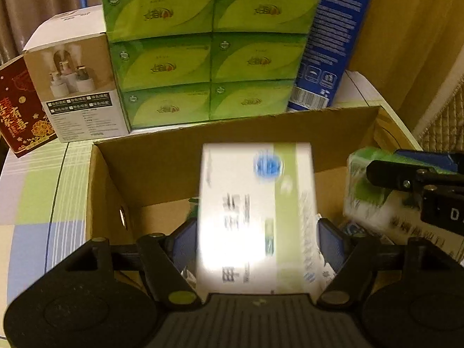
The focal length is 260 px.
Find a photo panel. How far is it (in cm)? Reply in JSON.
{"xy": [79, 84], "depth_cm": 28.1}
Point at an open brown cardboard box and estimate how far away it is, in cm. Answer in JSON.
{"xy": [236, 133], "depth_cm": 26.1}
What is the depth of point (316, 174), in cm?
38.0
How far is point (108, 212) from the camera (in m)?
0.205
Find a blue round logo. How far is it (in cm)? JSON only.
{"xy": [268, 165], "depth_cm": 14.9}
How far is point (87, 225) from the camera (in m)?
0.161
